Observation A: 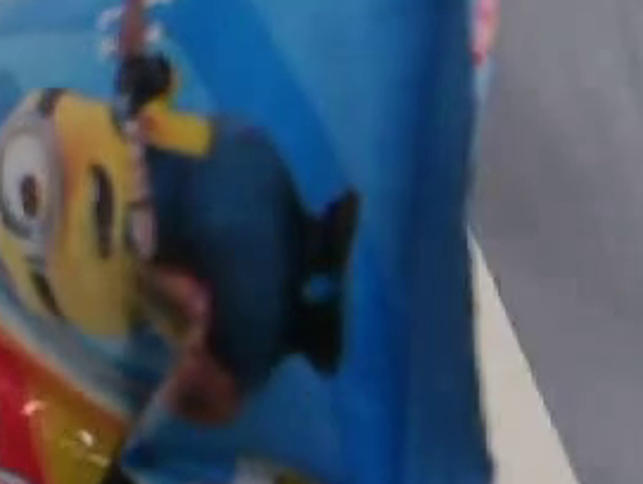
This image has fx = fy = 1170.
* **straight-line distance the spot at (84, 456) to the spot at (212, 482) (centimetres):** 2.1
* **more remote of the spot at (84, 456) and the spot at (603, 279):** spot at (603, 279)
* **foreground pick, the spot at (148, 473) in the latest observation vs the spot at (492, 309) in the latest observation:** spot at (148, 473) in the latest observation
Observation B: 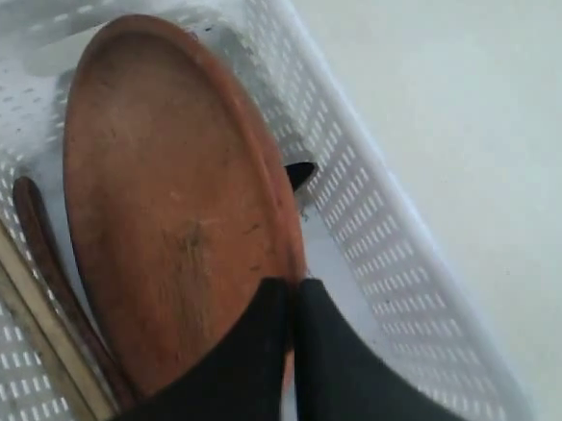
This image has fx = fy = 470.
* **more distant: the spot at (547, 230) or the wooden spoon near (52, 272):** spot at (547, 230)
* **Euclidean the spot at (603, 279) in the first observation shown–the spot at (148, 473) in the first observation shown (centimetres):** 69.9
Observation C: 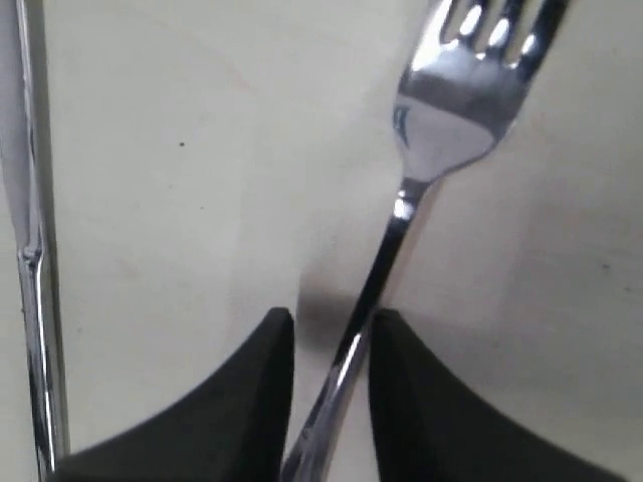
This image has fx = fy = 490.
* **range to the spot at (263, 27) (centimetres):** 11.5
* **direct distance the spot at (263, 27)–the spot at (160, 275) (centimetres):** 7.4
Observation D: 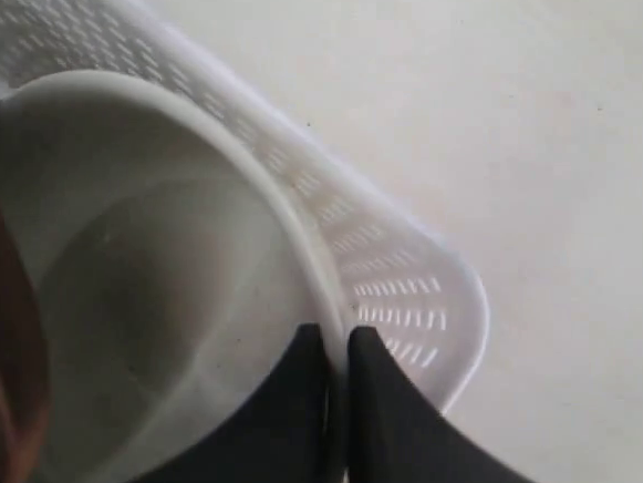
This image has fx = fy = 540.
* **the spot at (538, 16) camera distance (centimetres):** 22.7
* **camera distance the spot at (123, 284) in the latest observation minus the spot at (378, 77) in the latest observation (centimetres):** -4.7
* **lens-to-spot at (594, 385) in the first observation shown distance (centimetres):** 82.4
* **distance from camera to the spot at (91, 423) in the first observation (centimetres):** 10.9
